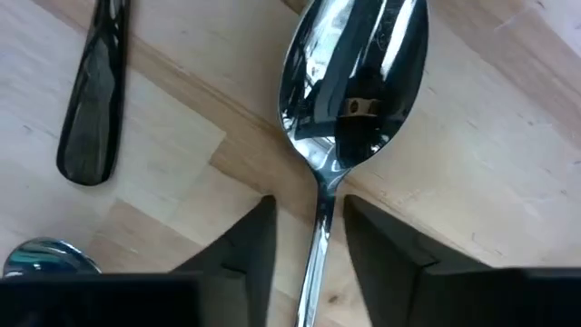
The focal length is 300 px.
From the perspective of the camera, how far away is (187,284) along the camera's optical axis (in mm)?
35

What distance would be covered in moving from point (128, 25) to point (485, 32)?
0.11 metres

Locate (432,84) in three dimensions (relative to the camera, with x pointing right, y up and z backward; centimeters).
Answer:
(4.6, 2.5, -9.5)

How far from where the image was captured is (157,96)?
94mm

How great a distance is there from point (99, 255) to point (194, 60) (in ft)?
0.27

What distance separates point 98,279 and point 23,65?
0.09m

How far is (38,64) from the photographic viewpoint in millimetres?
90

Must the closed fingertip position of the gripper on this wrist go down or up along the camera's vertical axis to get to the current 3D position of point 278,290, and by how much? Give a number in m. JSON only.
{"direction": "down", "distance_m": 0.033}

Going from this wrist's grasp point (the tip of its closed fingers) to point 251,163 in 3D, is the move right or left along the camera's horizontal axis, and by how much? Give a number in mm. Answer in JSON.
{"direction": "left", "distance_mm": 23}

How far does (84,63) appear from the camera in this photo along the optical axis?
8.9 cm

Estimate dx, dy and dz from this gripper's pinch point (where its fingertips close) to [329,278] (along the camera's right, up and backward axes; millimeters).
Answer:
(6, -28, -8)

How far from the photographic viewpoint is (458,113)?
3.86 inches

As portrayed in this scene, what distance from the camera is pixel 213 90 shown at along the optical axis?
0.308 ft

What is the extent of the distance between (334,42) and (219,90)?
3.8cm

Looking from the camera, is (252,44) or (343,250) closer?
(252,44)

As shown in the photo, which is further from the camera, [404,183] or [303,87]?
[404,183]

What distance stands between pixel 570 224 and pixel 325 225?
9.5 cm

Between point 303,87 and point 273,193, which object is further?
point 273,193

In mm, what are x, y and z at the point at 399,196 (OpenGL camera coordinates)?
(40, -12, -107)

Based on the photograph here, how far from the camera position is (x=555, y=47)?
3.63 inches

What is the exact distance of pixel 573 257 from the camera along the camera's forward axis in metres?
0.12

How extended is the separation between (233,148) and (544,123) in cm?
10.6

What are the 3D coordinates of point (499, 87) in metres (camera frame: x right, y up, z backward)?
(0.069, 0.024, -0.096)

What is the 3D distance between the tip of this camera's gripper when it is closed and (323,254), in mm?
17

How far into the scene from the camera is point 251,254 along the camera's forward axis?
0.07 m
